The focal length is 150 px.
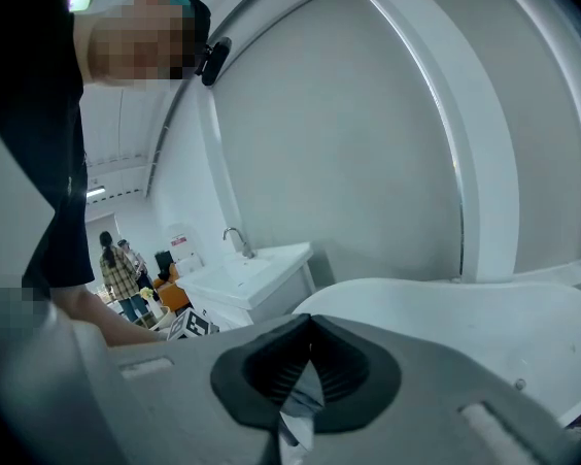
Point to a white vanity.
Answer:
[248,277]

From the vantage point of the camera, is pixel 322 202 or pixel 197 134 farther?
pixel 197 134

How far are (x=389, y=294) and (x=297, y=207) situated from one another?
30.22 inches

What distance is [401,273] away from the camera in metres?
0.770

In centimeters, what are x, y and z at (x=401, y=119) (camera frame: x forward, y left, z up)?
(56.0, -53.4, 57.3)

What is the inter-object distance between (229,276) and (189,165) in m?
1.324

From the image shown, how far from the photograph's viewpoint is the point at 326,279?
1.087m

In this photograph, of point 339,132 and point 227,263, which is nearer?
point 339,132

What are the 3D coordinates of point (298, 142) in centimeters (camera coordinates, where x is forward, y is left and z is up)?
(91.8, -4.1, 57.4)

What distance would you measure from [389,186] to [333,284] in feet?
2.459

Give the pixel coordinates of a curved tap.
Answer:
(238,237)

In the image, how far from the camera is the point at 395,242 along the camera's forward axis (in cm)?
75.5

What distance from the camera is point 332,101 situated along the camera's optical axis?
2.365 feet

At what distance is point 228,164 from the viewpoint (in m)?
1.351

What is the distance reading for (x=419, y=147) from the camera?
0.556 metres

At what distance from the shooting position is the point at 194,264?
192.0 centimetres

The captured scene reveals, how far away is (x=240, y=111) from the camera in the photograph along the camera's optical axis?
3.656ft

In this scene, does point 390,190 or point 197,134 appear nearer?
point 390,190

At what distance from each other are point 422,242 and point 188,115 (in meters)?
2.404
